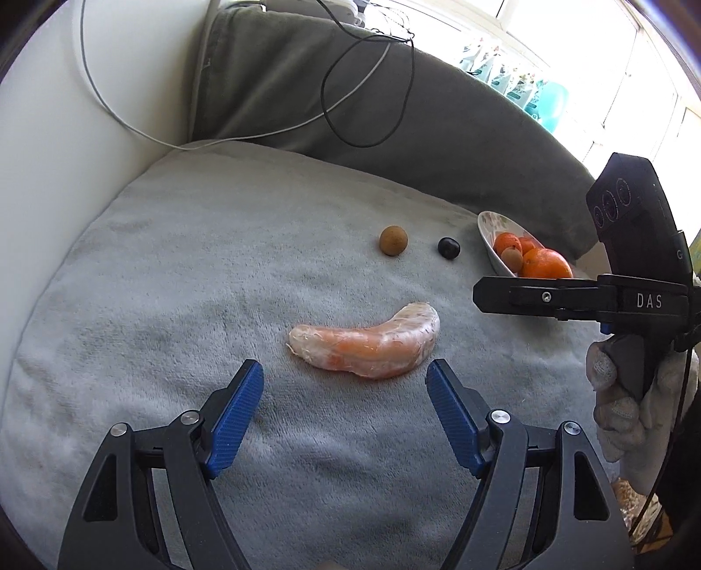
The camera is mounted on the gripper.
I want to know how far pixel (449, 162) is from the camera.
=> Roughly 34.2 centimeters.
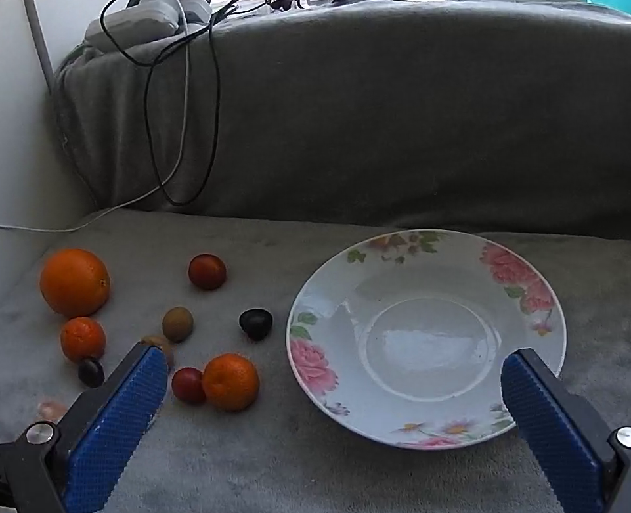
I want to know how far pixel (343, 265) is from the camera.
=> Roughly 30.1 centimeters.
